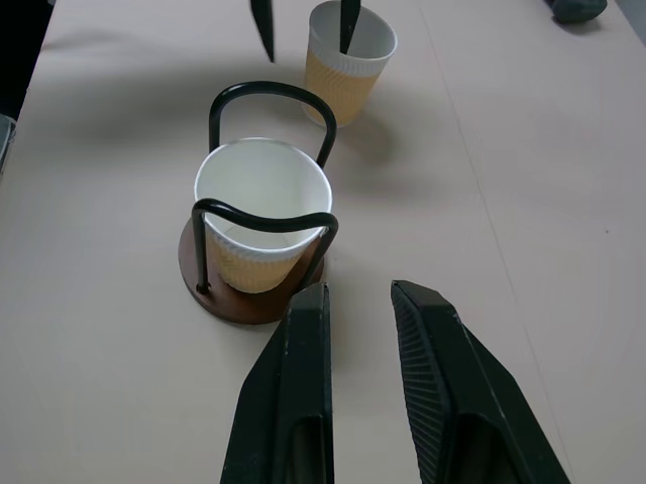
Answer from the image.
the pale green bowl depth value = no pale green bowl in this image
